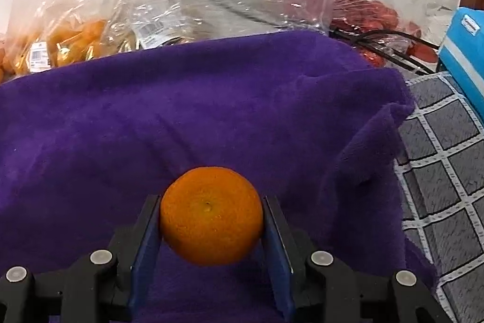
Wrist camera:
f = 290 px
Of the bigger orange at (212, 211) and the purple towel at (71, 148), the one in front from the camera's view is the bigger orange.
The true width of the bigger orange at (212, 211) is 3.7 centimeters.
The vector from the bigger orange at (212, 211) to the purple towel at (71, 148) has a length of 16.6 centimeters.
